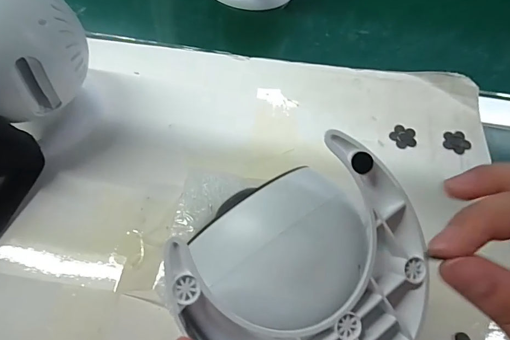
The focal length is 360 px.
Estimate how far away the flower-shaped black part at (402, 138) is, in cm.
36.5
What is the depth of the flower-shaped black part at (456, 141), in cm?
36.2
